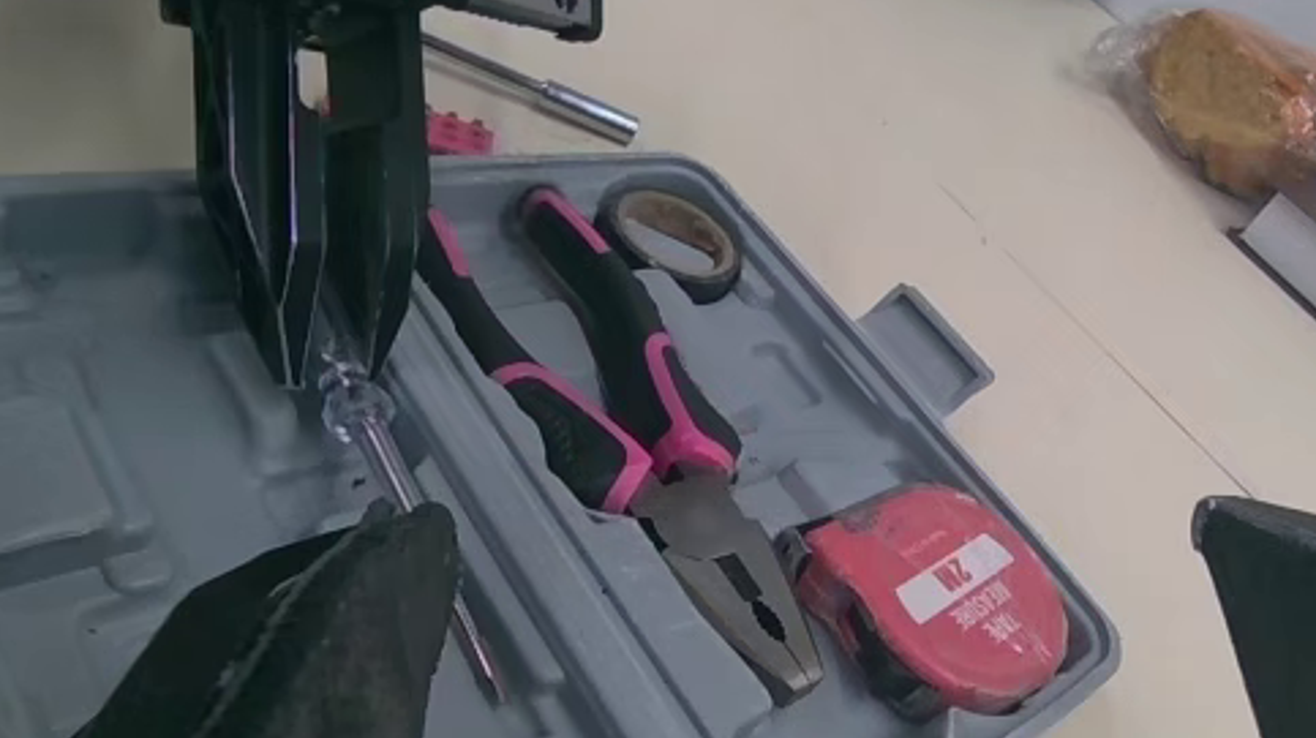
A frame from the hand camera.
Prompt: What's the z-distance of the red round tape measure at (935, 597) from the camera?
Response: Around 9.6 in.

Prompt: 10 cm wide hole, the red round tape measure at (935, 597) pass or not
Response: Yes.

